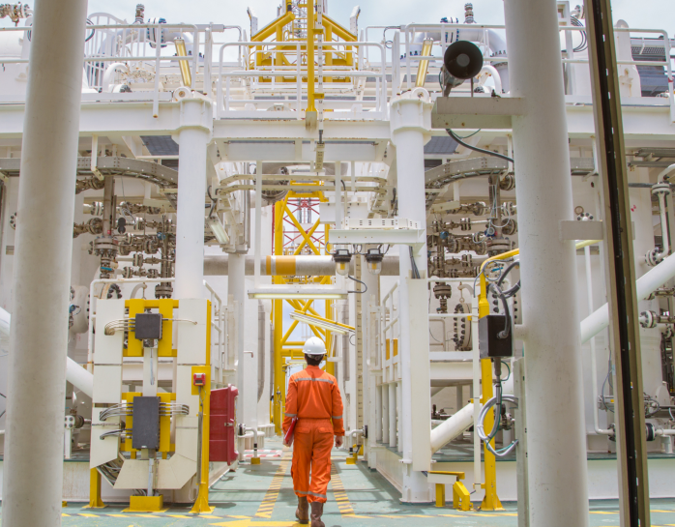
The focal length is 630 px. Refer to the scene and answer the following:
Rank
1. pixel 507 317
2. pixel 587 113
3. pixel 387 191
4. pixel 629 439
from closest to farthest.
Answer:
1. pixel 629 439
2. pixel 507 317
3. pixel 587 113
4. pixel 387 191

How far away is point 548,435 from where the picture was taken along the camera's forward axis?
2.18 m

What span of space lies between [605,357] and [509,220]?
8.19 feet

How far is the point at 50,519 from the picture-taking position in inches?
81.5

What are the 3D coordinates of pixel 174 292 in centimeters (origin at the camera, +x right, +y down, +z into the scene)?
(-198, 35, 750)

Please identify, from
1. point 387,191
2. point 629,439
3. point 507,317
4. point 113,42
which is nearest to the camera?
point 629,439

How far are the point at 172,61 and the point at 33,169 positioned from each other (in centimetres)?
1222

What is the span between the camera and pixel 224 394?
24.3 ft

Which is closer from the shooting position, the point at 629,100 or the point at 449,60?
the point at 449,60

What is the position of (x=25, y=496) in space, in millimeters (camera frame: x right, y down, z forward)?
(-1055, 788, 2036)

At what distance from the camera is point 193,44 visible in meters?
7.79

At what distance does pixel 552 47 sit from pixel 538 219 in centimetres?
64

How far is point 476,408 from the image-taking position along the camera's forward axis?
6.82m

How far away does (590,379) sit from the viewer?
927cm

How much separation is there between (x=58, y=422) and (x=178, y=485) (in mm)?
5097

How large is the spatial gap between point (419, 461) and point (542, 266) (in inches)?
205

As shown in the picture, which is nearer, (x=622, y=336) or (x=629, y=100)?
(x=622, y=336)

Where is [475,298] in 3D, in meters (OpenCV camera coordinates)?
(1.76, 0.45, 8.07)

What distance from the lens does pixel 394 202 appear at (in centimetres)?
978

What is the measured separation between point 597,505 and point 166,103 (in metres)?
7.11

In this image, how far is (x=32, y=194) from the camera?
7.19 feet

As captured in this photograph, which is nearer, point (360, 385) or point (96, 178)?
point (96, 178)

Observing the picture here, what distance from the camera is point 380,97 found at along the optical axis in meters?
8.64
